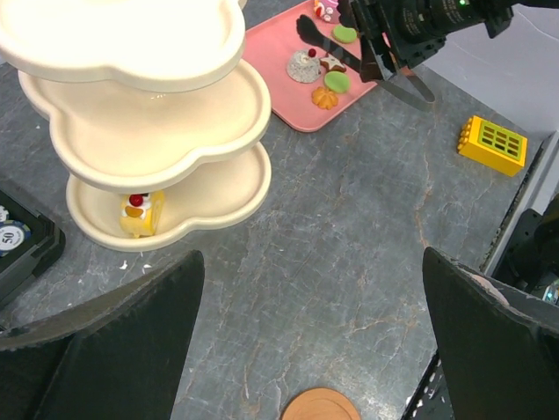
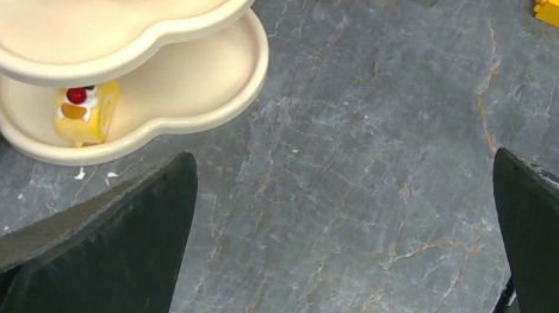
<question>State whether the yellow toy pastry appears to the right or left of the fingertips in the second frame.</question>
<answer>Left</answer>
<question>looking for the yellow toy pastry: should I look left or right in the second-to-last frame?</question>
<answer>Left</answer>
